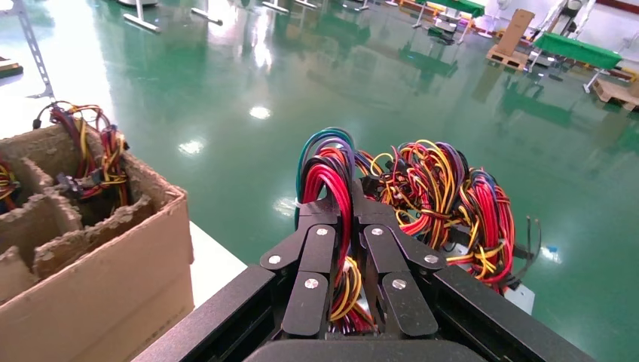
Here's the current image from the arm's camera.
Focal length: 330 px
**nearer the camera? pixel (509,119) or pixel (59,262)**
Pixel (59,262), I think.

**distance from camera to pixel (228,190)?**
Approximately 1.98 m.

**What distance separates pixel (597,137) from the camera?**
Around 4.06 m.

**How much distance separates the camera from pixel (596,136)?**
Approximately 4.06 m.

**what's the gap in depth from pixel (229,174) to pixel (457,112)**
That's about 1.64 m.

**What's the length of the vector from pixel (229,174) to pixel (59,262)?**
Close to 1.72 m.

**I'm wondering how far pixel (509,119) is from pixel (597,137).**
1.24 m

